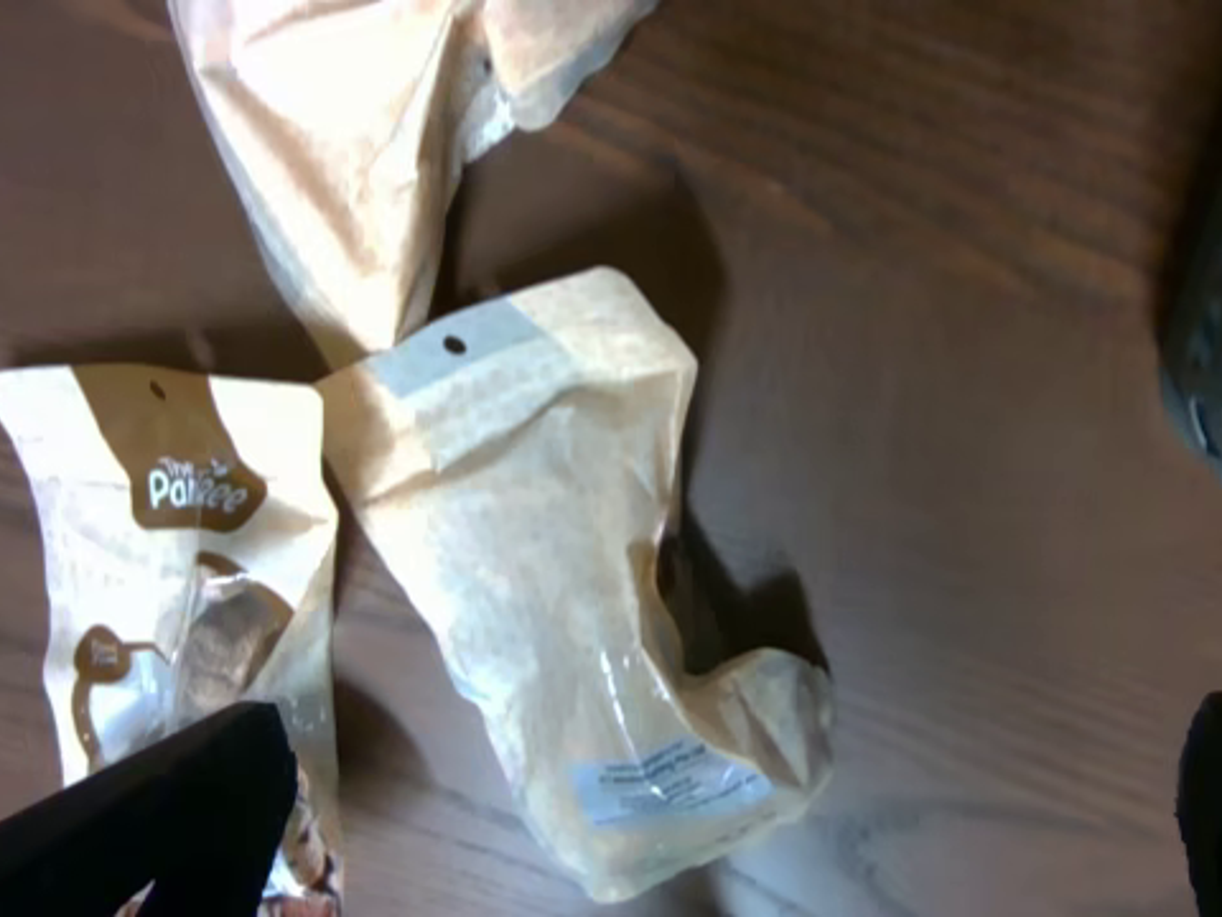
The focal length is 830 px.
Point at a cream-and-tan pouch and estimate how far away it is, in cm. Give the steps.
Position in the image: (502, 429)
Endpoints: (462, 312), (729, 847)
Span in pixels = √((729 - 462)² + (847 - 312)²) = 598 px
True span ≈ 20.5 cm
Distance = focal length · true span / span in pixels = 830 · 20.5 / 598 = 28.5 cm
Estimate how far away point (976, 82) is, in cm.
28.3
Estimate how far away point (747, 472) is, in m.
0.306
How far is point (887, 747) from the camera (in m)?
0.317
